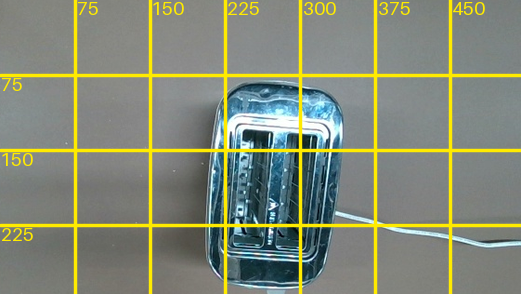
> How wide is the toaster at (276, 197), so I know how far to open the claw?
6.1 in
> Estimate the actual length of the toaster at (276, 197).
9.7 in
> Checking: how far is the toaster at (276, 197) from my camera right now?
16.8 in
